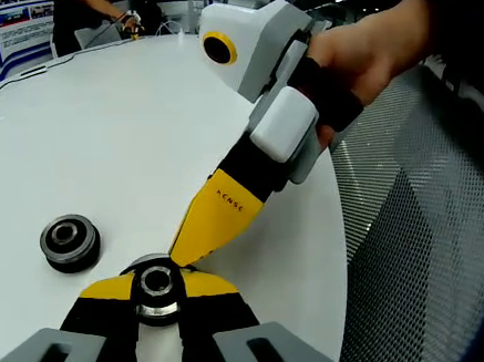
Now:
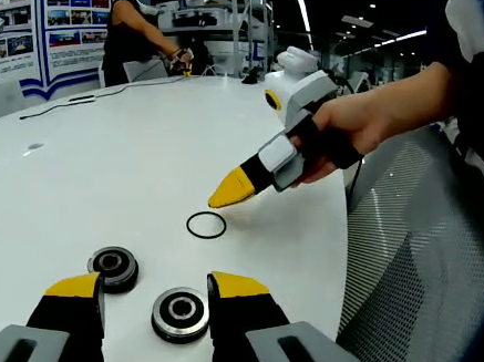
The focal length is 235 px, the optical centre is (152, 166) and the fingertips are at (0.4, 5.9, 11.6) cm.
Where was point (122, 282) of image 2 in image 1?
[81, 257]
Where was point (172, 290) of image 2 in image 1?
[141, 259]
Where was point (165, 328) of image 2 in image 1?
[141, 308]
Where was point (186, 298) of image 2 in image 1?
[162, 267]
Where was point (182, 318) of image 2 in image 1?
[158, 294]
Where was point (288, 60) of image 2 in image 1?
out of view
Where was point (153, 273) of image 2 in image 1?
[119, 240]
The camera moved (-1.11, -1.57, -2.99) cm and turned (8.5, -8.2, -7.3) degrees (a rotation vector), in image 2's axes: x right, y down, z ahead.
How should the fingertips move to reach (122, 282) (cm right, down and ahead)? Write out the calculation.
Same point in image 1: (81, 257)
Lens distortion: too large to triangulate
Estimated depth ≈ 16.9 cm
Right of the camera ≈ -2.4 cm
Down from the camera ≈ 9.3 cm
From the fingertips = (right, down, depth) - fingertips = (-2.4, 9.3, 16.9) - (0.4, 5.9, 11.6) = (-2.8, 3.4, 5.3) cm
Between the fingers? no
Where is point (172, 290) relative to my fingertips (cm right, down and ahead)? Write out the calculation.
Same point in image 1: (141, 259)
Lens distortion: too large to triangulate
Estimated depth ≈ 15.6 cm
Right of the camera ≈ 1.5 cm
Down from the camera ≈ 9.2 cm
From the fingertips = (right, down, depth) - fingertips = (1.5, 9.2, 15.6) - (0.4, 5.9, 11.6) = (1.1, 3.3, 4.0) cm
Between the fingers? no
